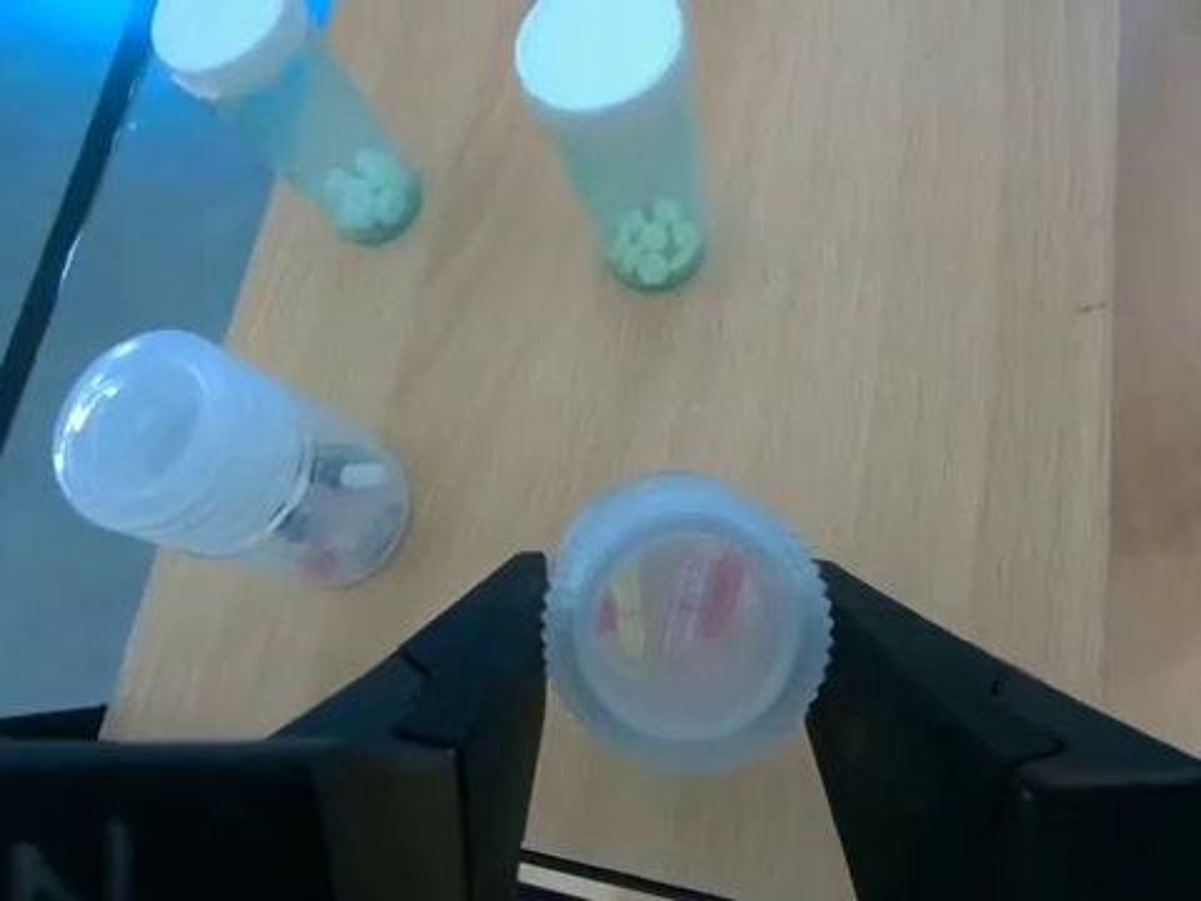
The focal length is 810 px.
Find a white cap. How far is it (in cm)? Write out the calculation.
Location: (231, 41)
Edge pixels: (156, 50), (298, 50)
Span in pixels = 298 - 156 = 142 px
Actual span ~ 2.5 cm
Distance from the camera = focal length * actual span / span in pixels = 810 * 2.5 / 142 = 14.3 cm
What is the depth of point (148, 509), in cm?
12.1
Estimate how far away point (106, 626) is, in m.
1.301
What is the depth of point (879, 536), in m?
0.155
